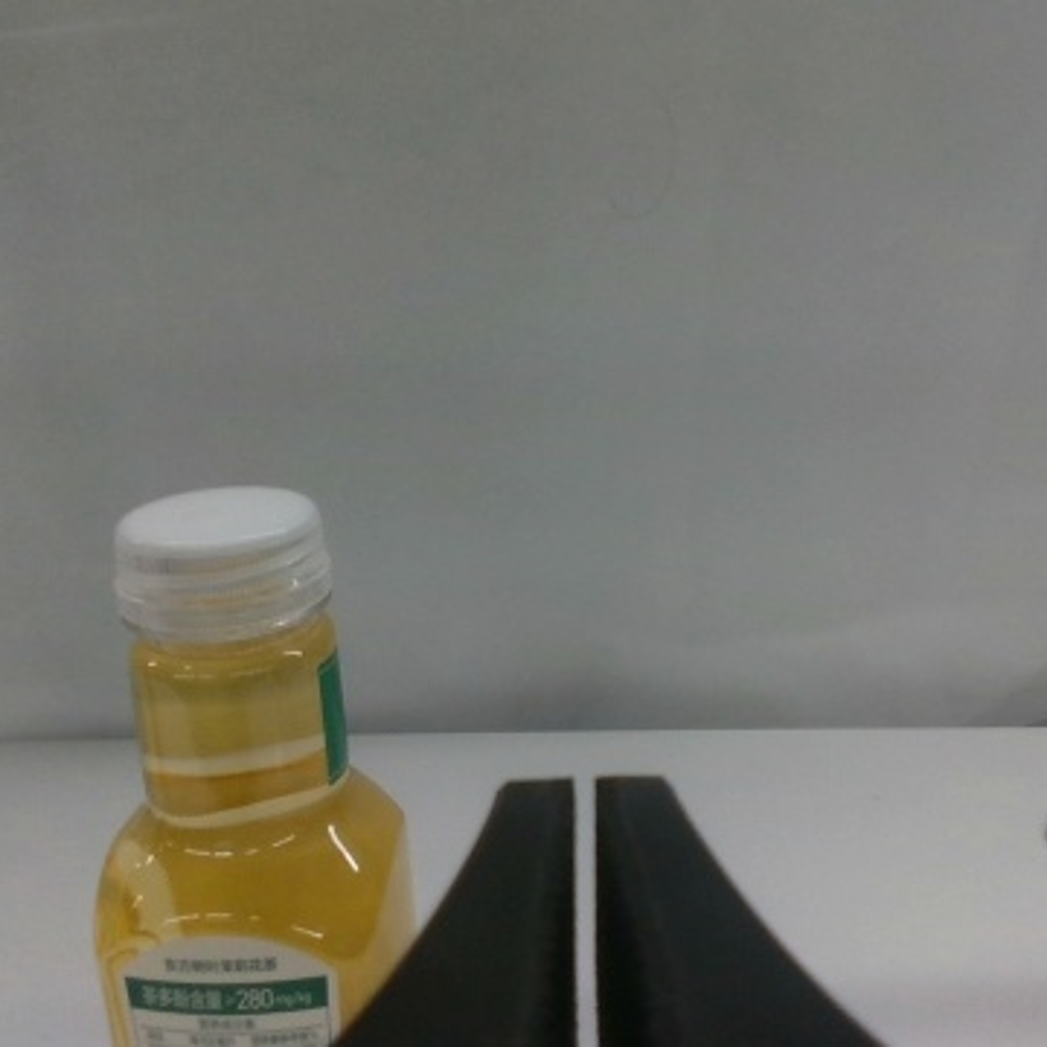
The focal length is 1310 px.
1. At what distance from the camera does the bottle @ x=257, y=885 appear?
The z-distance from the camera to the bottle @ x=257, y=885 is 24.6 cm.
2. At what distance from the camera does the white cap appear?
The z-distance from the camera to the white cap is 23.4 cm.
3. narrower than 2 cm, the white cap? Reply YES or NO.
NO
